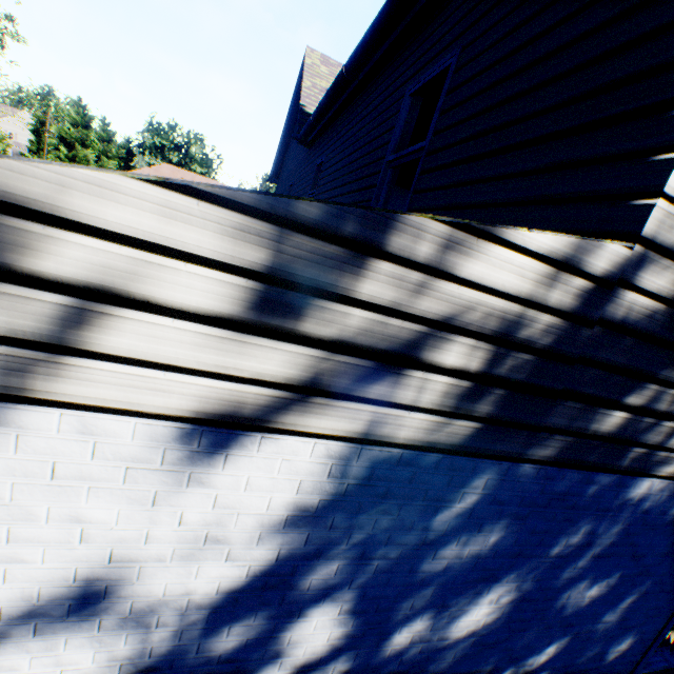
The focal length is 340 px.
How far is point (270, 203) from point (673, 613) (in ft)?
12.7

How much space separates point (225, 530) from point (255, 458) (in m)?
0.31

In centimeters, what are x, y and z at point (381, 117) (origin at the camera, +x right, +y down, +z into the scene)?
(59, -288, 442)

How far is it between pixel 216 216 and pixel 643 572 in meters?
3.16

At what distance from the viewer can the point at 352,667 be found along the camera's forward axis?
1.65m

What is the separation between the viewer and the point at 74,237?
2.69 ft

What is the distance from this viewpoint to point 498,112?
2215mm

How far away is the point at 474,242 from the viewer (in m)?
1.11

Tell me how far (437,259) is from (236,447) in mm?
901

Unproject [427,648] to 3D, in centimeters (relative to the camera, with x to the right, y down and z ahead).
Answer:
(47, 164, 177)

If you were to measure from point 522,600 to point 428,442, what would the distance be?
136 centimetres

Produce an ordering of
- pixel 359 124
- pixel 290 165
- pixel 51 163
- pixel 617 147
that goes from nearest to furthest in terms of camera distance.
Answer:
1. pixel 51 163
2. pixel 617 147
3. pixel 359 124
4. pixel 290 165

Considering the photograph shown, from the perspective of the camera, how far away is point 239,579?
4.25 feet

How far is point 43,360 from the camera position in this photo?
0.89 m

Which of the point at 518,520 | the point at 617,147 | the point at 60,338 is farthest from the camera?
the point at 518,520

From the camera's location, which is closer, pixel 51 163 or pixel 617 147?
pixel 51 163

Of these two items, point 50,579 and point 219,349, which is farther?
point 50,579

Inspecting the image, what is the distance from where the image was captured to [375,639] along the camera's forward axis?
1.63 m

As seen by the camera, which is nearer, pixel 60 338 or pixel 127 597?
pixel 60 338

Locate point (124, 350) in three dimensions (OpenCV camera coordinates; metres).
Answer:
(-0.59, 0.04, 0.93)

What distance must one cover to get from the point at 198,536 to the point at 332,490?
1.62 ft

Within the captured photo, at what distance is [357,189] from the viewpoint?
15.5ft

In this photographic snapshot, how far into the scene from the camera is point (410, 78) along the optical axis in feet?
12.4
